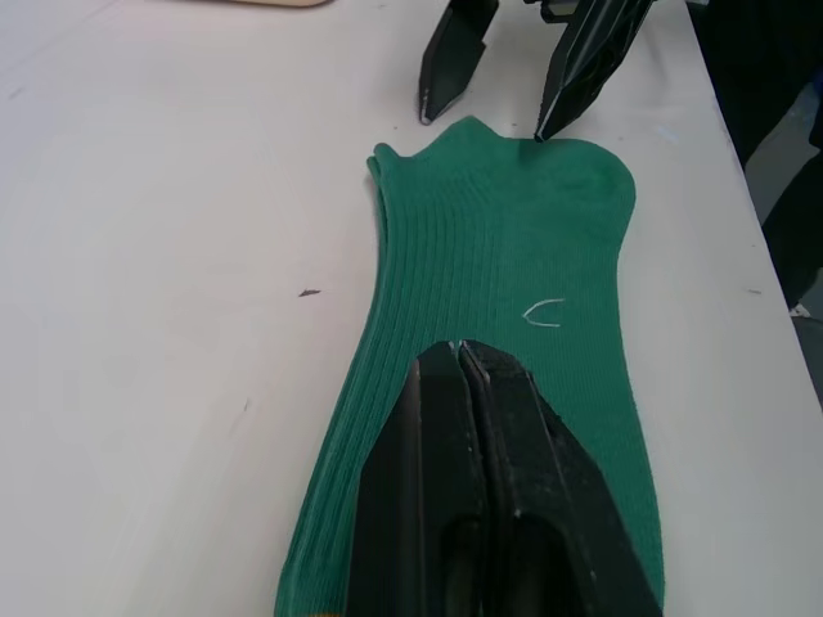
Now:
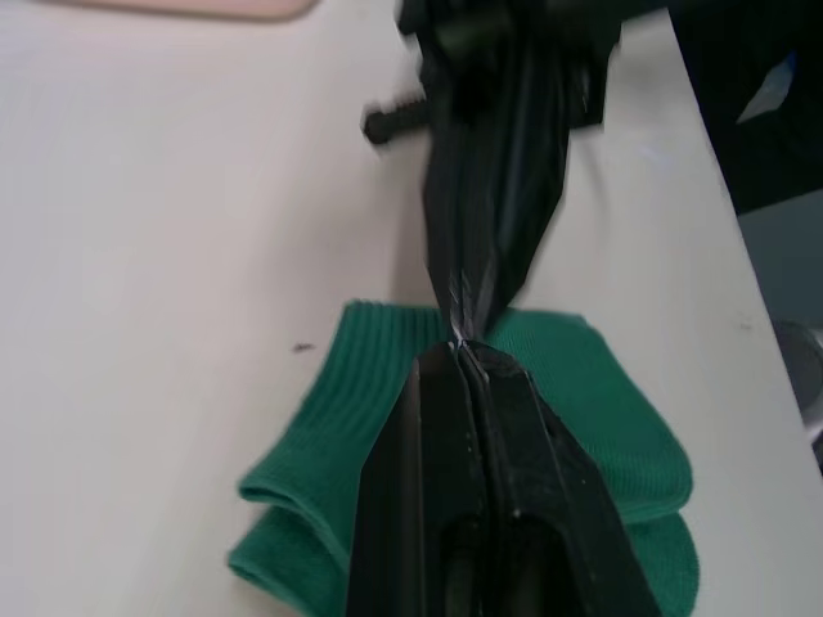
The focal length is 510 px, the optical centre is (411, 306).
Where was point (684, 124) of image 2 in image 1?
[702, 100]
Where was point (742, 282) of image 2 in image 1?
[759, 249]
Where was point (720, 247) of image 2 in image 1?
[737, 215]
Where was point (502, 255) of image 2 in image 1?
moved
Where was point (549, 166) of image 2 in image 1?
moved
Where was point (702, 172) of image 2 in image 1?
[719, 145]
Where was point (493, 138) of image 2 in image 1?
moved
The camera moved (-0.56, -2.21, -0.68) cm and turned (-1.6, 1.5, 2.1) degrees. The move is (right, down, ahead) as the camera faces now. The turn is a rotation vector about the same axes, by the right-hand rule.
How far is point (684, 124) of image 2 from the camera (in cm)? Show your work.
In image 1: (702, 100)
Lens distortion: small
With the camera's turn undone = (702, 100) rotated by (1.6, -1.5, -2.1) degrees = (680, 76)
Shift in y = 76 - 124 = -48 px
Pixels from centre = 76 - 306 = -230 px
Depth = (focal length * move down - pixels from centre * move ahead) / shift = (510 * (-2.21) - (-230) * (-0.68)) / (-48) = (-1127.1 - 156.4) / (-48) = -1283.5 / (-48) = 26.7 cm
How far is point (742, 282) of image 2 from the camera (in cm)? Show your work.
In image 1: (759, 249)
Lens distortion: small
With the camera's turn undone = (759, 249) rotated by (1.6, -1.5, -2.1) degrees = (739, 223)
Shift in y = 223 - 282 = -59 px
Pixels from centre = 223 - 306 = -83 px
Depth = (focal length * move down - pixels from centre * move ahead) / shift = (510 * (-2.21) - (-83) * (-0.68)) / (-59) = (-1127.1 - 56.44) / (-59) = -1183.54 / (-59) = 20.1 cm
